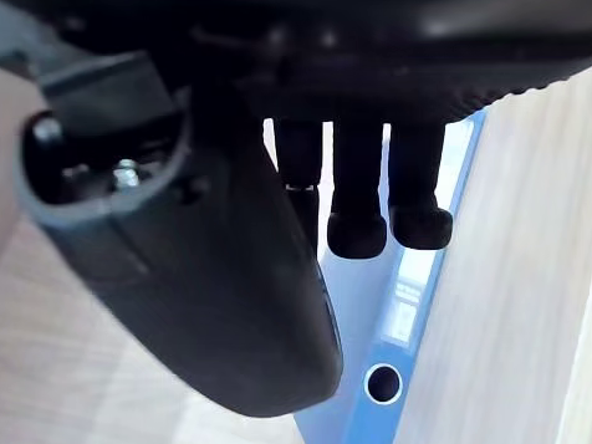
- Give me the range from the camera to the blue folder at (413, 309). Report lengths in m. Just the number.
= 0.248
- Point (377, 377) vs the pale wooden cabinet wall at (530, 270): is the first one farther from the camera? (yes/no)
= Yes.
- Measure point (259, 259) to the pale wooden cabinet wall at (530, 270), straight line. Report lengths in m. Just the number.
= 0.159
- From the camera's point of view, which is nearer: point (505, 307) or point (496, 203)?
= point (505, 307)
